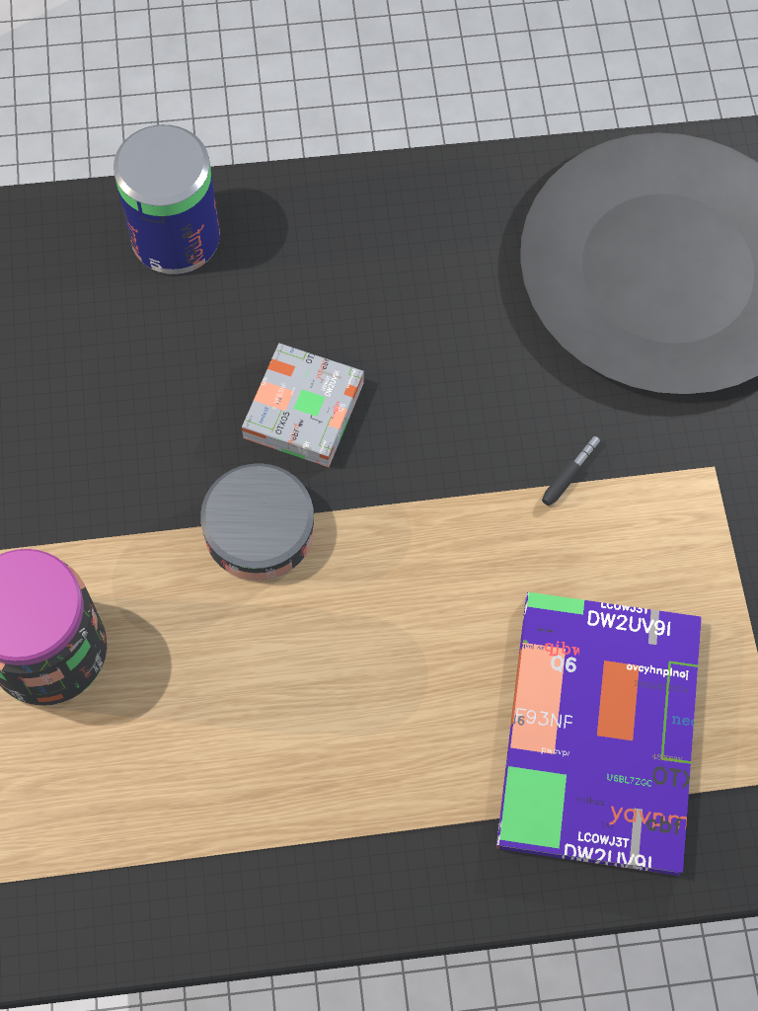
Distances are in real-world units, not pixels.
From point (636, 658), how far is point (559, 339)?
26.9 centimetres

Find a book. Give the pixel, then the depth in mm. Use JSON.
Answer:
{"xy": [601, 735], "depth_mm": 1163}

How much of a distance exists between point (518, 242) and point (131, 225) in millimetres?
320

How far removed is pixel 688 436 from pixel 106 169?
1066 millimetres

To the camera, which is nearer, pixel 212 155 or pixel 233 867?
pixel 233 867

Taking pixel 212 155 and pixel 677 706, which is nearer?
pixel 677 706

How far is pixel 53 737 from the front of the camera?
3.843ft

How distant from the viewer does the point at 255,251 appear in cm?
133.3

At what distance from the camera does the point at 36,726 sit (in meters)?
1.174

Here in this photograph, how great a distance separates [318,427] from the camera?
1247 millimetres

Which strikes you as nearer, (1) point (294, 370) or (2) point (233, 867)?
(2) point (233, 867)

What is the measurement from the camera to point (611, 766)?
45.44 inches

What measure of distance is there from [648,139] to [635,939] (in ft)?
2.781

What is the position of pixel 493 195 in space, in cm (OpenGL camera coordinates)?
(9.7, 26.2, -135.7)

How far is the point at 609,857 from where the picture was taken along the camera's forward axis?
3.705 feet

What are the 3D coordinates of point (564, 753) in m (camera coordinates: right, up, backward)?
(0.134, -0.179, -1.157)

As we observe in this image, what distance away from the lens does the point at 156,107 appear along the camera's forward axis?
210.8cm

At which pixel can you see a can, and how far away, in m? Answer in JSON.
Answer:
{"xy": [258, 521], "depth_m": 1.200}

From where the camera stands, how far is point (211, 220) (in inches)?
50.69
